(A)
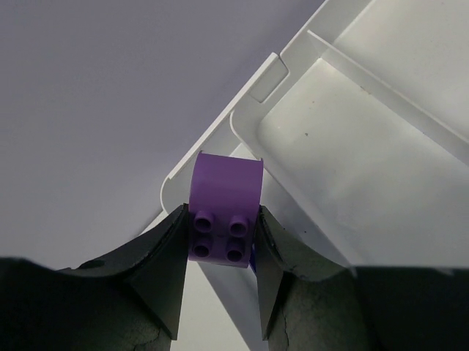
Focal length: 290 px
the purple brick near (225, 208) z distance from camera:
13 cm
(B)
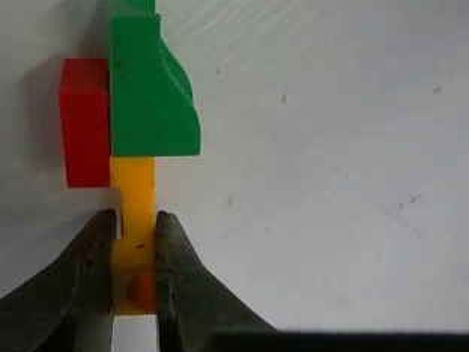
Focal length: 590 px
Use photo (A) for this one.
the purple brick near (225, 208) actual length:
5 cm
